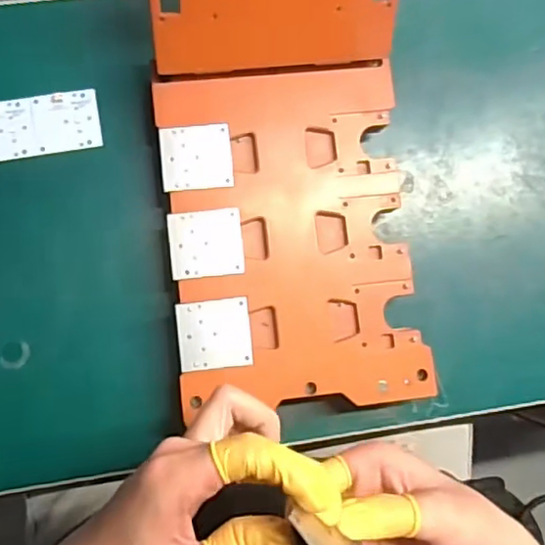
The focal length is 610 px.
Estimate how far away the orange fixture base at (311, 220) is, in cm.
43.4
